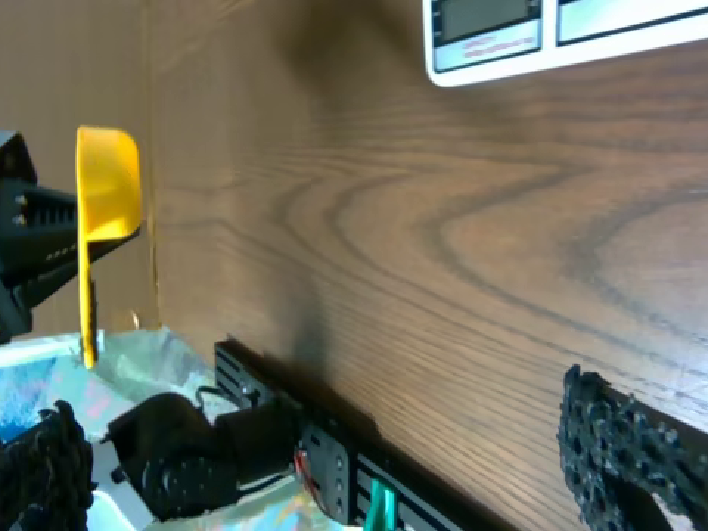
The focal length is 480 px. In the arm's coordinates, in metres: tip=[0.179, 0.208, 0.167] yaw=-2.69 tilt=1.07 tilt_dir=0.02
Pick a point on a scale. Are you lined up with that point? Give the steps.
Scale: pixel (496, 39)
Spot straight below the gripper: (698, 341)
Error right in the image ≈ -0.079 m
Error up in the image ≈ 0.138 m
Image right, in the arm's axes = (cos(yaw), sin(yaw)) = (cos(-2.69), sin(-2.69)) = (-0.900, -0.436)
Image up, in the arm's axes = (-sin(yaw), cos(yaw)) = (0.436, -0.900)
Move = error right * image right + error up * image up = -0.079 * (-0.900, -0.436) + 0.138 * (0.436, -0.900) = (0.131, -0.090) m
New position = tip + move = (0.179, 0.208) + (0.131, -0.090) = (0.310, 0.118) m
Length of the move = sqrt(0.131^2 + (-0.090)^2) = 0.159 m
Lined up (within 0.02 m)? 0.159 >= 0.02, so no
